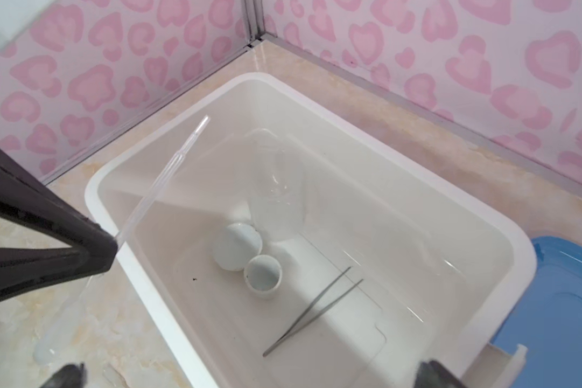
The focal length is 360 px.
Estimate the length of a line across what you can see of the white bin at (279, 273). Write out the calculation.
True size ≈ 23.7 cm
Opposite edges: (193, 387), (380, 142)
Size in the image = sqrt((380 - 193)^2 + (387 - 142)^2) = 308 px
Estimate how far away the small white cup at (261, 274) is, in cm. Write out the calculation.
True size ≈ 4.6 cm
Opposite edges: (253, 293), (271, 256)
Size in the image = sqrt((271 - 253)^2 + (293 - 256)^2) = 41 px
Distance = focal length * true size / size in the image = 360 * 4.6 / 41 = 40.4 cm
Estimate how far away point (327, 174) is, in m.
0.40
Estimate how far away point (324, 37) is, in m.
0.70
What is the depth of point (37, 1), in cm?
11.8
